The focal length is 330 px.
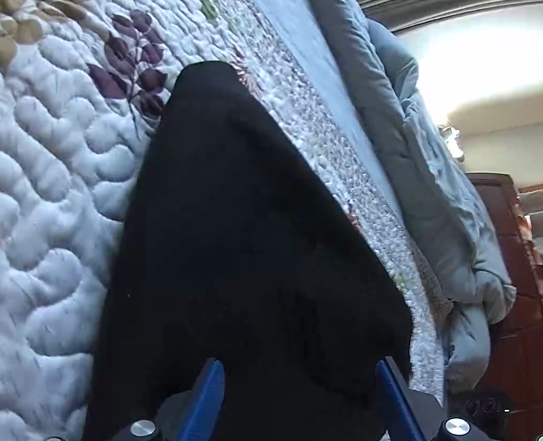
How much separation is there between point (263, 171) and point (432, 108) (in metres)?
2.102

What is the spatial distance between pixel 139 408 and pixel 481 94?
2415 millimetres

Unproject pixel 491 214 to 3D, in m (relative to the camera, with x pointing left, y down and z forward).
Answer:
(-1.192, -0.079, 1.517)

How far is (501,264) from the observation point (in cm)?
106.2

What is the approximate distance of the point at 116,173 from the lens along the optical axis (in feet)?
0.475

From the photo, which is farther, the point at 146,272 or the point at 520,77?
the point at 520,77

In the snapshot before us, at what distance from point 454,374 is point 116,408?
3.423ft

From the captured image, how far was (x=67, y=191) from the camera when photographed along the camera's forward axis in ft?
0.382

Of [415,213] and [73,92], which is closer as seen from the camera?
[73,92]

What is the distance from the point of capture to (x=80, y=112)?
129 mm

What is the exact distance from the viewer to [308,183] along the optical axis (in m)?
0.218

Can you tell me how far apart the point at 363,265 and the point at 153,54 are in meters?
0.220

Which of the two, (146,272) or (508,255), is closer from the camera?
(146,272)

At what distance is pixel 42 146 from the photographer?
10.8 centimetres

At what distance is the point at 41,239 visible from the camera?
100 mm

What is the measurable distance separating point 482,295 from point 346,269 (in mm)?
1008

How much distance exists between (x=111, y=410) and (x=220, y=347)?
5.8 centimetres

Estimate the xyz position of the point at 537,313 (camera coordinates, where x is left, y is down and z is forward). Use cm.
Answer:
(-120.9, 36.9, 109.6)

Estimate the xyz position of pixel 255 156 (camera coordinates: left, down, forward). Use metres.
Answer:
(0.009, -0.036, 0.184)

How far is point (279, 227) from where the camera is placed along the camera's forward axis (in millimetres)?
189

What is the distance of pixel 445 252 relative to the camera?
870 millimetres

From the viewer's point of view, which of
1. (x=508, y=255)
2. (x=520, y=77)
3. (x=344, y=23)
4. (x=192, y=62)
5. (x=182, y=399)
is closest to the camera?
(x=182, y=399)

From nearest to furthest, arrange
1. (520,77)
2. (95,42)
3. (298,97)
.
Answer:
(95,42) < (298,97) < (520,77)
